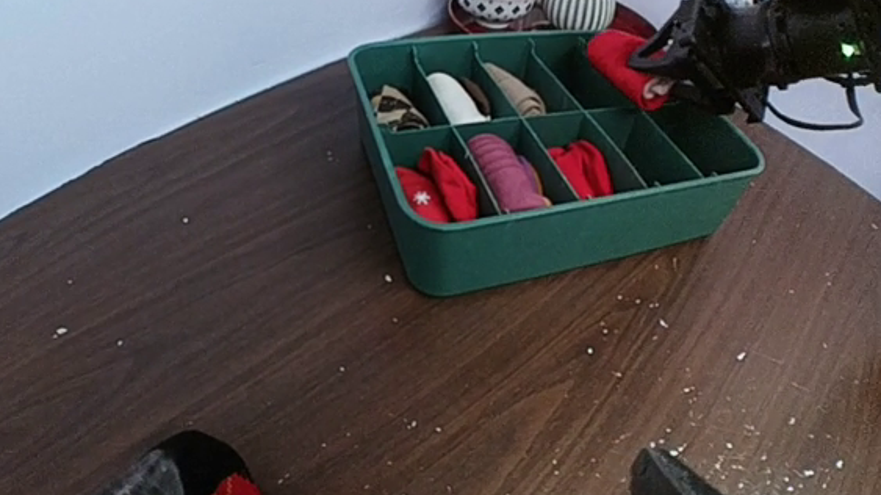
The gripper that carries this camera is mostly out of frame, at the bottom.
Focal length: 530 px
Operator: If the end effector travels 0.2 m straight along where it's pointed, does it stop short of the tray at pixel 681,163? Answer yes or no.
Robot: Yes.
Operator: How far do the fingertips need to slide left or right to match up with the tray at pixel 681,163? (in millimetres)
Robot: Right: 223 mm.
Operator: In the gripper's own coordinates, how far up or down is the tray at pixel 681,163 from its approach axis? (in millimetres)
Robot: Down: 39 mm.
